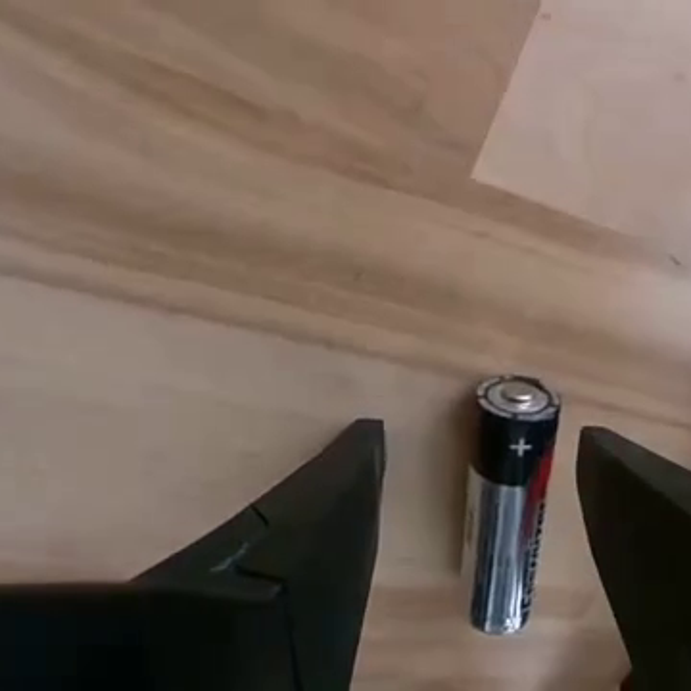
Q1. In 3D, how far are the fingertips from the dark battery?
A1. 1.0 cm

